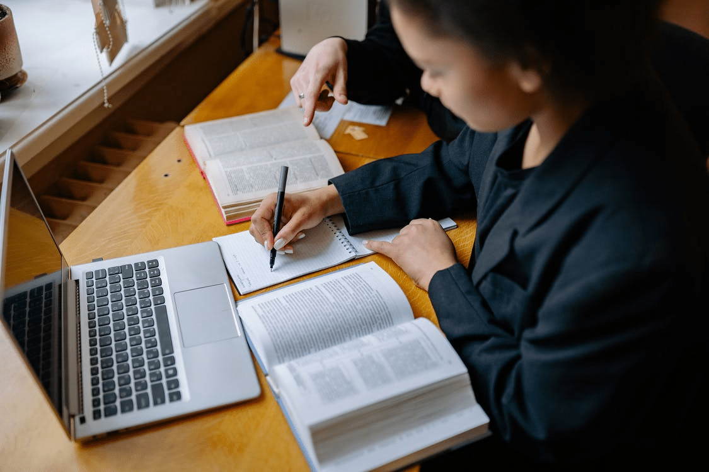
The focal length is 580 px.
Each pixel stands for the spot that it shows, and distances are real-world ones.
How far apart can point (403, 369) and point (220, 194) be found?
522 millimetres

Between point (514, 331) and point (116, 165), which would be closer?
point (514, 331)

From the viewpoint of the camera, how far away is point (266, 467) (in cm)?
66

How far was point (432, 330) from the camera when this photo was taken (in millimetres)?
756

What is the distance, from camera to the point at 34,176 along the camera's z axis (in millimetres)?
1471

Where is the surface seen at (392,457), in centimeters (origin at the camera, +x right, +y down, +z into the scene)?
(4, 25, 64)

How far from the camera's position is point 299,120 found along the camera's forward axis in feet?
4.27

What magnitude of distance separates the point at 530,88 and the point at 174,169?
2.65 ft

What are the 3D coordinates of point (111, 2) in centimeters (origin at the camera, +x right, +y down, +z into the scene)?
(-57, -55, 134)

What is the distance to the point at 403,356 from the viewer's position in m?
0.71

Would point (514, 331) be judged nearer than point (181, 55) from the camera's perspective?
Yes

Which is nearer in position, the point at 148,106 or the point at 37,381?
the point at 37,381

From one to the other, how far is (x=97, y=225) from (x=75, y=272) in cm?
16

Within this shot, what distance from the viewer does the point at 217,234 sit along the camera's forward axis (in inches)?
39.4

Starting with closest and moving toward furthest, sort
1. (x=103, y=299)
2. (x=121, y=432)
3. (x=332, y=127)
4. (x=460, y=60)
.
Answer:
(x=460, y=60), (x=121, y=432), (x=103, y=299), (x=332, y=127)

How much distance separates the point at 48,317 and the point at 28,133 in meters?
0.62

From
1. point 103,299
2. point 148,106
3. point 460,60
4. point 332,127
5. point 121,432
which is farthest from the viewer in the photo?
point 148,106

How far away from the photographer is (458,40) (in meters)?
0.56

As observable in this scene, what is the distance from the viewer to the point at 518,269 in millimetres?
721

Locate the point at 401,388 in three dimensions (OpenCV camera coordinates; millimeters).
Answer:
(54, 177, 666)

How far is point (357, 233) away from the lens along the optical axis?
1.00m

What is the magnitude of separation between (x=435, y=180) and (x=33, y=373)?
0.70m

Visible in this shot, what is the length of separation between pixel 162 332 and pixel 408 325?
0.34 metres
